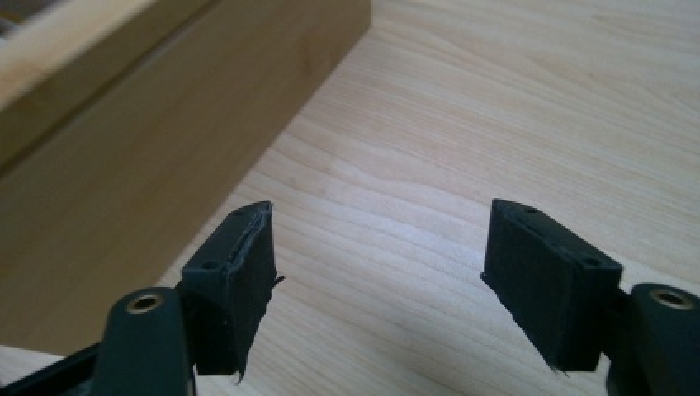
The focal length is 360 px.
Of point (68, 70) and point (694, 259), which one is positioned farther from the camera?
point (694, 259)

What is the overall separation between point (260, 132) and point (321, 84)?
0.174 ft

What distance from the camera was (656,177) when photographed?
6.25 inches

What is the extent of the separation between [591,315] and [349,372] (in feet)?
0.28

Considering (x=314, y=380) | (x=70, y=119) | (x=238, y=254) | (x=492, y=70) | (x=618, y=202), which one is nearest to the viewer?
(x=238, y=254)

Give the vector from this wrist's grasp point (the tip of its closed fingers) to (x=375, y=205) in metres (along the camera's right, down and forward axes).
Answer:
(0.003, -0.005, 0.047)

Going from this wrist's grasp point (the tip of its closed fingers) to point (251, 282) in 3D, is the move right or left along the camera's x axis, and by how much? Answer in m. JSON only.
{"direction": "left", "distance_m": 0.031}

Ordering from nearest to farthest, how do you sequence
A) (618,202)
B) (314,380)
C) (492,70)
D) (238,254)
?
(238,254) → (314,380) → (618,202) → (492,70)

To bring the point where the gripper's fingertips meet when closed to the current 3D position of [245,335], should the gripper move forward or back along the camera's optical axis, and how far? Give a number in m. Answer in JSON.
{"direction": "back", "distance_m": 0.038}

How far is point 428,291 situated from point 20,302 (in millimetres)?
130

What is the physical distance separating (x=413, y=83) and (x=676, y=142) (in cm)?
12.8

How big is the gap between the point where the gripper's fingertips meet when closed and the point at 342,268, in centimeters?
4.1

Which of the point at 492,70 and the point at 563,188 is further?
the point at 492,70

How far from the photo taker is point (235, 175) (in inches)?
6.54

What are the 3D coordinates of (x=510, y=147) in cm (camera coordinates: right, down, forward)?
(7.8, -2.5, 17.2)

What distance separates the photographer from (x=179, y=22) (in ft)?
0.36

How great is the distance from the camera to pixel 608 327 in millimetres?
68

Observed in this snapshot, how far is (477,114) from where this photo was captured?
0.603 feet

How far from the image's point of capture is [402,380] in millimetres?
124

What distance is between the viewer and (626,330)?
6.3 centimetres

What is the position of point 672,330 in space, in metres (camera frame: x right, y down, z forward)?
(0.050, 0.020, 0.055)

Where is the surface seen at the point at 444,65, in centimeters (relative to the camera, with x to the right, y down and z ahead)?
(5.5, -7.7, 20.4)

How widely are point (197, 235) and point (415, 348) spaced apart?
102 millimetres

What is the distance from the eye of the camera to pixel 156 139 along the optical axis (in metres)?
0.12

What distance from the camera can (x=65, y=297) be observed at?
0.372ft

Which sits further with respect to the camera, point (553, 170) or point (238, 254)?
point (553, 170)
